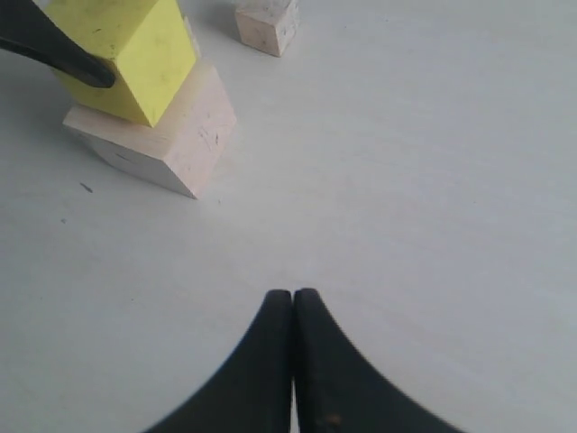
1. If you kept only the pixel columns with index above width / 2, would the yellow cube located at (x=139, y=36) still be visible?
no
2. With fake shallow focus locked on the nearest part of the scene, which of the smallest bare wood cube located at (x=267, y=23) or the yellow cube located at (x=139, y=36) would look crisper?
the yellow cube
3. When painting this scene from back to front, would the yellow cube located at (x=139, y=36) be painted after the smallest bare wood cube located at (x=267, y=23)?
yes
4. Sharing only one half of the picture, left or right, which half would mostly show the yellow cube located at (x=139, y=36)?
left
